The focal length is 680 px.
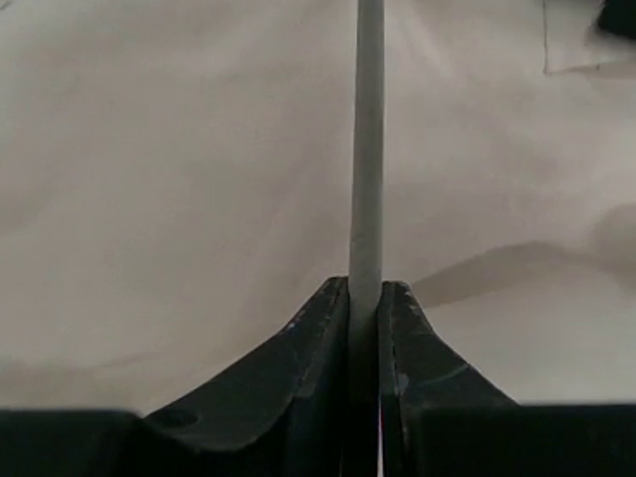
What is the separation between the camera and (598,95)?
29.7 cm

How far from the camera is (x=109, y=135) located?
0.296m

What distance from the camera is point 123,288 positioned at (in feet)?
0.969

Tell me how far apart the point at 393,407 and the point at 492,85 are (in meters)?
0.240

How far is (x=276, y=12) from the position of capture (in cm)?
29.4

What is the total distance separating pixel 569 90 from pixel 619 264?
0.083 metres

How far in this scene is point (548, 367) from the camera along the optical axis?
291 millimetres

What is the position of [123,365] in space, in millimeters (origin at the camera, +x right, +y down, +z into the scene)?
(-80, 53, 294)

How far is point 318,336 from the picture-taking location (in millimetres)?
108

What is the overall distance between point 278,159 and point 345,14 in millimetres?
70

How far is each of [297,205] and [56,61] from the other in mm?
116

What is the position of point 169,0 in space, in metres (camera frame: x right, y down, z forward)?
(-0.062, -0.101, 0.293)

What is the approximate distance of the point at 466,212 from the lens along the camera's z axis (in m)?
0.292

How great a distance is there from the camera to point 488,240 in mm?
291
